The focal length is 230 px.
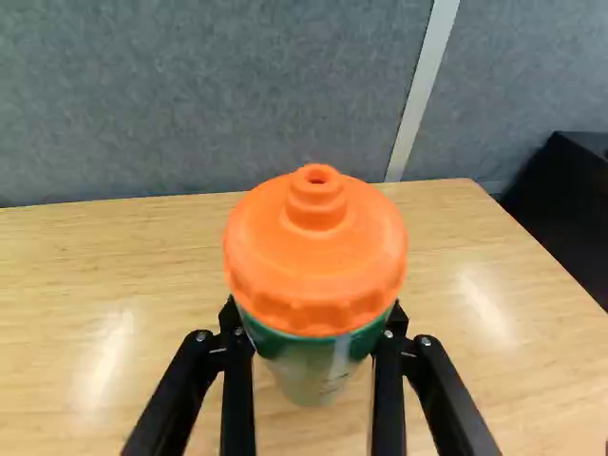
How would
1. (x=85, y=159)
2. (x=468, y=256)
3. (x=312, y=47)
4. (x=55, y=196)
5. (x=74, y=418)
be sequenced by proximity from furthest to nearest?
1. (x=55, y=196)
2. (x=85, y=159)
3. (x=468, y=256)
4. (x=312, y=47)
5. (x=74, y=418)

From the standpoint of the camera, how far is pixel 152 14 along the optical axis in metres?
0.283

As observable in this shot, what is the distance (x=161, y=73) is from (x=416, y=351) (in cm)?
46.4

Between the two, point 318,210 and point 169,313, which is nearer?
point 318,210

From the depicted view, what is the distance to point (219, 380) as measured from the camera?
23.0 cm

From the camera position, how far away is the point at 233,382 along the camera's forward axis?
0.318 feet

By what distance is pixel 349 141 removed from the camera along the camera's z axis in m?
0.456

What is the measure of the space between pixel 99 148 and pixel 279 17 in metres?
0.373

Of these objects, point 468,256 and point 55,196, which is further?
point 55,196

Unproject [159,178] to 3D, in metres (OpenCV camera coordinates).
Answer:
(-0.307, -0.117, 0.447)

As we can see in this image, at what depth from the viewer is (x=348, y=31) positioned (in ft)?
1.084

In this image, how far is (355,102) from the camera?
0.405 metres

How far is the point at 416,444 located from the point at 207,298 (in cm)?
27.7

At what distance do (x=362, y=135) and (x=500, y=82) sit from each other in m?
0.269

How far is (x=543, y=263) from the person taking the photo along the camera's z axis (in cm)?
35.9

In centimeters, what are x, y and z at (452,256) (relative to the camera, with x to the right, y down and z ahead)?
(22.7, 3.2, 36.5)

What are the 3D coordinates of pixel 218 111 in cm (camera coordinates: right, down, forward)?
(-16.1, -21.2, 38.1)

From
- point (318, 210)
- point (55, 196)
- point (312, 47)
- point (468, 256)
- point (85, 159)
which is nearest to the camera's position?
point (318, 210)

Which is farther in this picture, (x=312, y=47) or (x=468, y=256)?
(x=468, y=256)

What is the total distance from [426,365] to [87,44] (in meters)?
0.520

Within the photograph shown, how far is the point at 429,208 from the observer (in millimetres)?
450

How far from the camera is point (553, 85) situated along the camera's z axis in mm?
427

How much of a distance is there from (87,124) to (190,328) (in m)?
0.381
